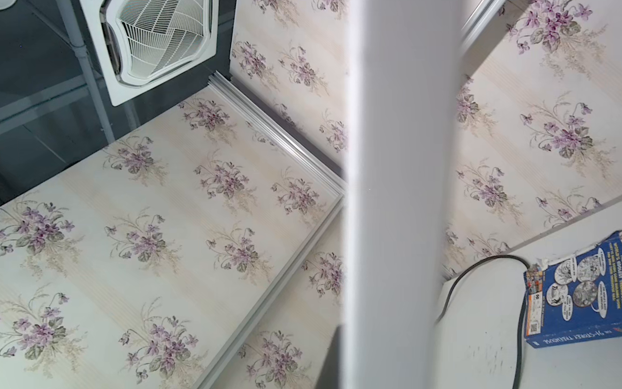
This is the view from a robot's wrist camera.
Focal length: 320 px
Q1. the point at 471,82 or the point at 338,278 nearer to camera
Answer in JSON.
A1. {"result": "point at 471,82"}

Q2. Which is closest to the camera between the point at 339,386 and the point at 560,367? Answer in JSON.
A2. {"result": "point at 339,386"}

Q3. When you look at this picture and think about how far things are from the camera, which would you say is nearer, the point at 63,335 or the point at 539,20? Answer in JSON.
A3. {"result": "point at 539,20"}

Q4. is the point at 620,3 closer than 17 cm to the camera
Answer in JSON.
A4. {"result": false}

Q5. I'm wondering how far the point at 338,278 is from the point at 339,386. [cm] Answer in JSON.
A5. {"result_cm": 84.9}

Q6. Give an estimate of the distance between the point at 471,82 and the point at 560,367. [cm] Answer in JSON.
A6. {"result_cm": 48.5}

